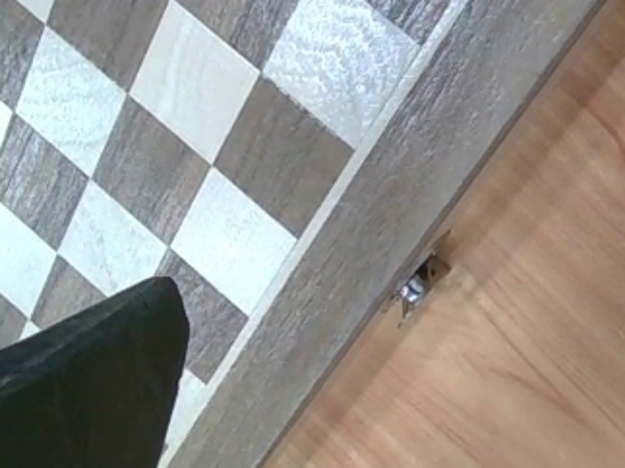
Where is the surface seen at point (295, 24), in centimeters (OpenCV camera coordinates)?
(-0.3, -4.8, 19.3)

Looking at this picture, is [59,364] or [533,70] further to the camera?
[533,70]

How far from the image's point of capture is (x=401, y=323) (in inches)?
9.34

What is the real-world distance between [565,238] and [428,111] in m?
0.051

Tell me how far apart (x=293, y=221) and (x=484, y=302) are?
5.6 cm

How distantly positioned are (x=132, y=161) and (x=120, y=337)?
11.3 centimetres

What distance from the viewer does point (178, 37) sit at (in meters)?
0.211

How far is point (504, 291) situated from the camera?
8.51 inches

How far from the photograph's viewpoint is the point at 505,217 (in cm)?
20.8

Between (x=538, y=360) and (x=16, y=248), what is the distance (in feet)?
0.528

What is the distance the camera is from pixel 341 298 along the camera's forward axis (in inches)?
8.40

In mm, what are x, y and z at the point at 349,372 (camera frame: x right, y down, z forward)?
(12, 41, 254)

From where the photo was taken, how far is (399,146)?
189 millimetres

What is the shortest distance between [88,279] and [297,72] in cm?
10.2

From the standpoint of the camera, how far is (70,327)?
126 mm

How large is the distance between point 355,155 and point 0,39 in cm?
11.1

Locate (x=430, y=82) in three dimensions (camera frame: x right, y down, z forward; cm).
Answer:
(2.6, -3.3, 17.9)

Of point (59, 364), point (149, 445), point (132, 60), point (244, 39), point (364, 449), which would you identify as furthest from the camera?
point (364, 449)

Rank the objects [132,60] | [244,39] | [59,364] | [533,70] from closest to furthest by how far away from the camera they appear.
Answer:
[59,364], [533,70], [244,39], [132,60]

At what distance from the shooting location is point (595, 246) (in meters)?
0.198

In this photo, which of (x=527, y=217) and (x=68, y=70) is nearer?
(x=527, y=217)

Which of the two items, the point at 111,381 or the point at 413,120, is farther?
the point at 413,120

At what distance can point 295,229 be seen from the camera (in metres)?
0.214
